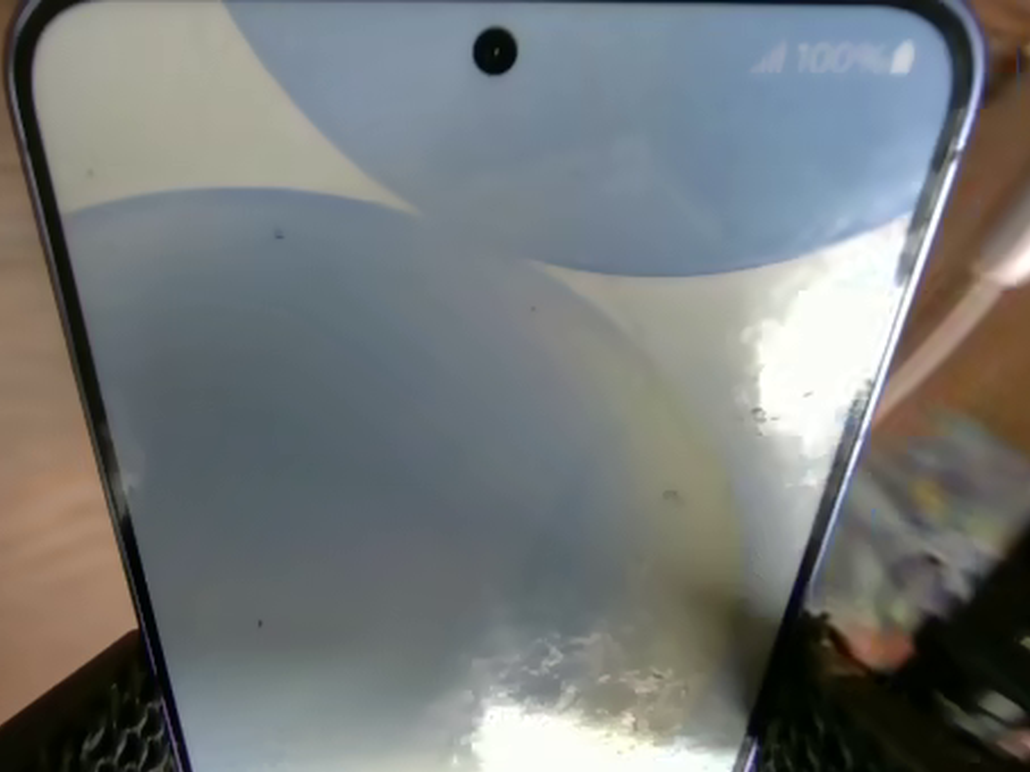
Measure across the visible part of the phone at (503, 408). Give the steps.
True span ≈ 7.5 cm
Edges: (87, 408), (870, 408)
Span in the image = 870 - 87 = 783 px
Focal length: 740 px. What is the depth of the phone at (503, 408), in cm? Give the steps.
Depth = focal length · true span / span in the image = 740 · 7.5 / 783 = 7.1 cm
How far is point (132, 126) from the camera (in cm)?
6.0
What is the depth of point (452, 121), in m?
0.060
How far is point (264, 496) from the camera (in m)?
0.077
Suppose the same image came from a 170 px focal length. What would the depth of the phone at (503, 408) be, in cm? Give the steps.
Depth = focal length · true span / span in the image = 170 · 7.5 / 783 = 1.6 cm
